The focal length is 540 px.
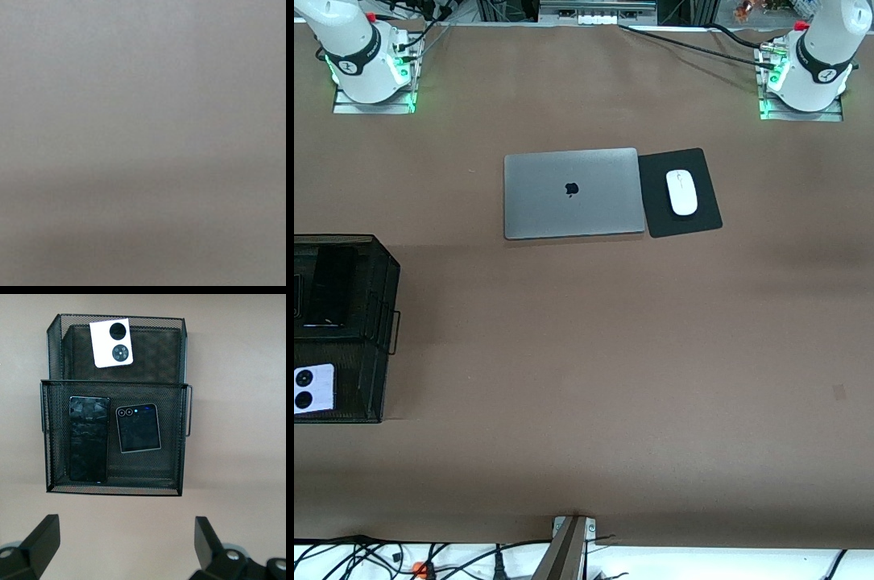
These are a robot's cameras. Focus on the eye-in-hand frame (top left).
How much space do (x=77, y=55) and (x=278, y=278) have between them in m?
0.320

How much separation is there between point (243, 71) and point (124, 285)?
26.1 centimetres

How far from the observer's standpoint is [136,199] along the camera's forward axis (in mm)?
580

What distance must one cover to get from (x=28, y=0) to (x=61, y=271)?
0.957ft

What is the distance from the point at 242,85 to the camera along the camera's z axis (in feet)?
1.866

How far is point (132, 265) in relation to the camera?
1.936 ft

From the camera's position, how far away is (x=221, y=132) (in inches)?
22.63

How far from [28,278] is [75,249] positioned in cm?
6.1

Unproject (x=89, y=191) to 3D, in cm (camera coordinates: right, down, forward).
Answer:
(-5.8, 5.1, 57.5)

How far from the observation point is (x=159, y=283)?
1.952 ft

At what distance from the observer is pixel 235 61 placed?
565 mm

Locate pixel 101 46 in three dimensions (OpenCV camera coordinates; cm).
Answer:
(-4.4, -10.1, 55.3)

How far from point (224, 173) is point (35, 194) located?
0.202 m

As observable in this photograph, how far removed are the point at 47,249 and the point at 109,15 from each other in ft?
0.847

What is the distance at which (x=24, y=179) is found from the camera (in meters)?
0.569

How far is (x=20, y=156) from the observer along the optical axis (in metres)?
0.565

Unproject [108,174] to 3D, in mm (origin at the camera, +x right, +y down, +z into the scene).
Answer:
(-38, 33, 574)

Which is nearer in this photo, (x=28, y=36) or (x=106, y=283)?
(x=28, y=36)

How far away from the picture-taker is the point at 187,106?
56.9 centimetres
